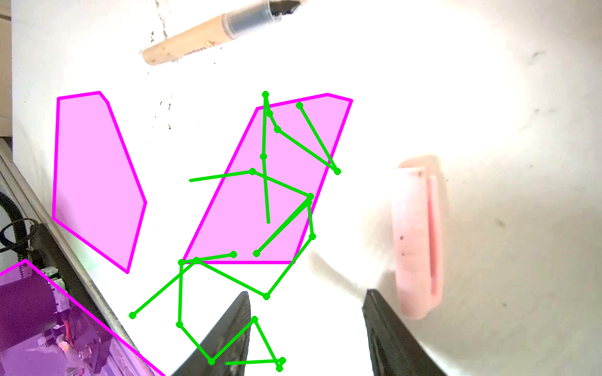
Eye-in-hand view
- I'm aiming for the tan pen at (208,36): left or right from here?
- I'd say left.
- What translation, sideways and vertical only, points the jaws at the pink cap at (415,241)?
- Approximately 4.7 centimeters to the right and 2.6 centimeters up.
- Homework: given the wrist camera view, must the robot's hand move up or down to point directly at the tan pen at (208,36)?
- That's a move up.
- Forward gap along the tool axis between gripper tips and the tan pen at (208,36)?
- 8.0 centimeters forward.
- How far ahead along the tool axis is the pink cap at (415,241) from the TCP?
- About 0.8 centimeters, forward only.
